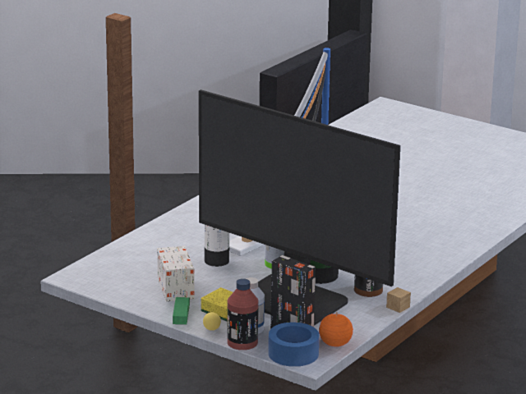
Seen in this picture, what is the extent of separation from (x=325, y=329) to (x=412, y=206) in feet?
2.62

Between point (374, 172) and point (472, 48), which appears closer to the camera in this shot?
point (374, 172)

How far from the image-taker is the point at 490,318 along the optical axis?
17.607 ft

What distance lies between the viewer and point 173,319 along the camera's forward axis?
3.73 metres

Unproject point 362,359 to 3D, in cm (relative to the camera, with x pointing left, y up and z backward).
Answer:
(-30.3, -49.5, -511.0)

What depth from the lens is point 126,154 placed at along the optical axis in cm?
500.0

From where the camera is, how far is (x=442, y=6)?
6.17 metres

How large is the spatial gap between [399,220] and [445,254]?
0.22 metres

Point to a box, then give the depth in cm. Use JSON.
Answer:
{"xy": [292, 291], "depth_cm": 364.0}

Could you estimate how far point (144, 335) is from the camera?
523.3 centimetres

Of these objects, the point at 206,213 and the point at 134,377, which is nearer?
the point at 206,213

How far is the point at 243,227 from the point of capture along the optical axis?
12.628ft

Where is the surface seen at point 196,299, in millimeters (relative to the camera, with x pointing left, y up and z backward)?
(151, -234, -3843)

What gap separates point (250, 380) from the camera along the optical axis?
4.99 m

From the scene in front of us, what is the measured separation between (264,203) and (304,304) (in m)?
0.28

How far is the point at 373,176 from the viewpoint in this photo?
357.3 cm

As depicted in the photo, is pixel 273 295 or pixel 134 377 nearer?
pixel 273 295

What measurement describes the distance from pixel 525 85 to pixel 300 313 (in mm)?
2889
